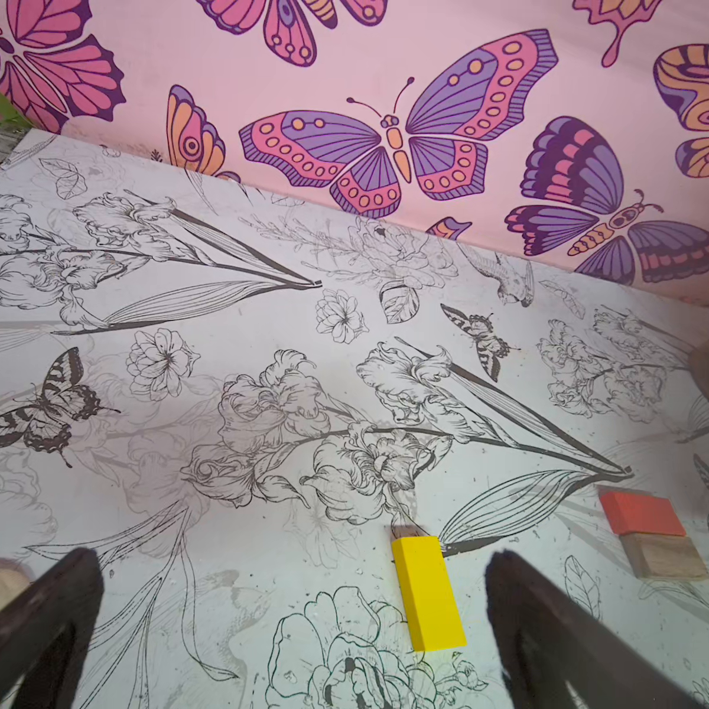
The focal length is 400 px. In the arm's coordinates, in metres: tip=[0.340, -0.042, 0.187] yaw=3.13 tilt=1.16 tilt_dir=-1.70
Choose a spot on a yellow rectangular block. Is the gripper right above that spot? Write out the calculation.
Yellow rectangular block: at (422, 569)
Where the gripper would land: (217, 643)
Error right in the picture: about 0.131 m
Error up in the picture: about 0.039 m
Picture right, in the arm's axes = (cos(yaw), sin(yaw)) = (cos(3.13), sin(3.13)) = (-1.000, 0.012)
Picture up, in the arm's axes = (-sin(yaw), cos(yaw)) = (-0.012, -1.000)
Move = error right * picture right + error up * picture up = 0.131 * (-1.000, 0.012) + 0.039 * (-0.012, -1.000) = (-0.131, -0.037) m
Goal = tip + move = (0.340, -0.042) + (-0.131, -0.037) = (0.209, -0.079) m
Length of the move = sqrt((-0.131)^2 + (-0.037)^2) = 0.136 m
Lined up (within 0.02 m)? 0.136 >= 0.02, so no
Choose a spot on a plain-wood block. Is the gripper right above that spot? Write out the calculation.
Plain-wood block: at (662, 557)
Where the gripper would land: (217, 643)
Error right in the picture: about 0.346 m
Error up in the picture: about 0.056 m
Picture right, in the arm's axes = (cos(yaw), sin(yaw)) = (cos(3.13), sin(3.13)) = (-1.000, 0.012)
Picture up, in the arm's axes = (-sin(yaw), cos(yaw)) = (-0.012, -1.000)
Move = error right * picture right + error up * picture up = 0.346 * (-1.000, 0.012) + 0.056 * (-0.012, -1.000) = (-0.347, -0.052) m
Goal = tip + move = (0.340, -0.042) + (-0.347, -0.052) = (-0.007, -0.094) m
Length of the move = sqrt((-0.347)^2 + (-0.052)^2) = 0.351 m
Lined up (within 0.02 m)? 0.351 >= 0.02, so no
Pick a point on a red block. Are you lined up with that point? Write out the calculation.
Red block: at (638, 513)
Where the gripper would land: (217, 643)
Error right in the picture: about 0.342 m
Error up in the picture: about 0.088 m
Picture right, in the arm's axes = (cos(yaw), sin(yaw)) = (cos(3.13), sin(3.13)) = (-1.000, 0.012)
Picture up, in the arm's axes = (-sin(yaw), cos(yaw)) = (-0.012, -1.000)
Move = error right * picture right + error up * picture up = 0.342 * (-1.000, 0.012) + 0.088 * (-0.012, -1.000) = (-0.343, -0.084) m
Goal = tip + move = (0.340, -0.042) + (-0.343, -0.084) = (-0.003, -0.126) m
Length of the move = sqrt((-0.343)^2 + (-0.084)^2) = 0.353 m
Lined up (within 0.02 m)? 0.353 >= 0.02, so no
